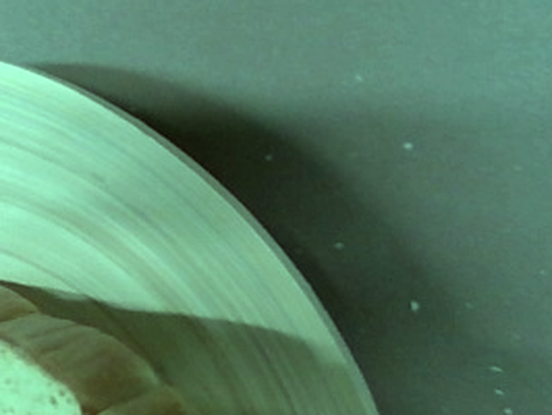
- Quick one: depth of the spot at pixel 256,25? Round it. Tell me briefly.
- Close to 9 inches.
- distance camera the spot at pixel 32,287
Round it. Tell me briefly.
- I'd say 9 inches.
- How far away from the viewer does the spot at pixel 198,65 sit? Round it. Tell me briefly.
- 9 inches, roughly.
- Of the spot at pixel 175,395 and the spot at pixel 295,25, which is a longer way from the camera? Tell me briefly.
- The spot at pixel 295,25 is more distant.
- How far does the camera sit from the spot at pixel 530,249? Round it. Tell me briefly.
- Approximately 9 inches.
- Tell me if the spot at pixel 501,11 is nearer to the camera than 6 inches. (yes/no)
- no
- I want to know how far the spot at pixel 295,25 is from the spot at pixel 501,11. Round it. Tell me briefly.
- Best guess: 2 inches.
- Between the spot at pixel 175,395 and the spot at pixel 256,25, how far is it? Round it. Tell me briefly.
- I get 5 inches.
